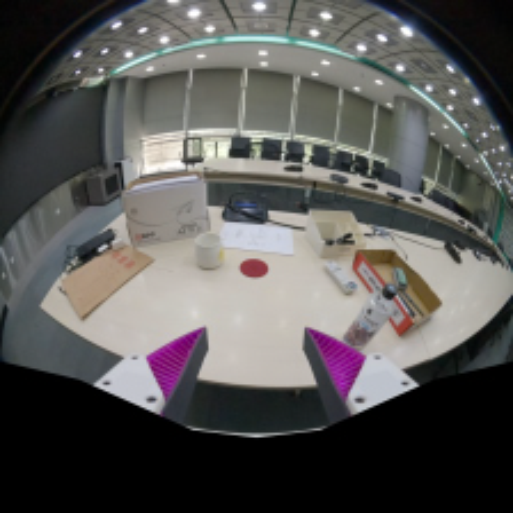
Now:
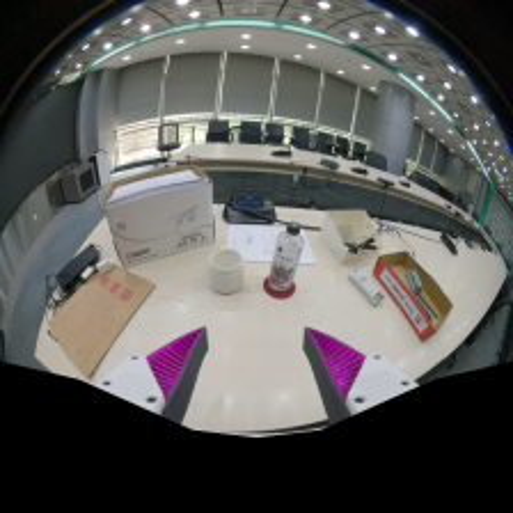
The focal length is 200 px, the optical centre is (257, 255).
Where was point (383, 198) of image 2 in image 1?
[392, 212]
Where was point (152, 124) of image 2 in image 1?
[177, 137]
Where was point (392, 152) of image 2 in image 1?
[408, 169]
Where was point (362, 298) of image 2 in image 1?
[335, 287]
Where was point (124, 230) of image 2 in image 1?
[136, 214]
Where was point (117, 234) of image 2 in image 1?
[131, 218]
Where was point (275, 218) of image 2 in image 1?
[267, 219]
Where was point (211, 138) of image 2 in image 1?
[233, 154]
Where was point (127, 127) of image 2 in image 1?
[152, 138]
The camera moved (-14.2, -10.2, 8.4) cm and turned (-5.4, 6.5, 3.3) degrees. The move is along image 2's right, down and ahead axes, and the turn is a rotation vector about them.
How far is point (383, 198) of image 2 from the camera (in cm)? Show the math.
Same point in image 1: (392, 212)
Lens distortion: too large to triangulate
Depth by eye: about 218.6 cm
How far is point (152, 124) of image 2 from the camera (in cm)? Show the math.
Same point in image 1: (177, 137)
Lens distortion: too large to triangulate
Depth by eye: about 365.3 cm
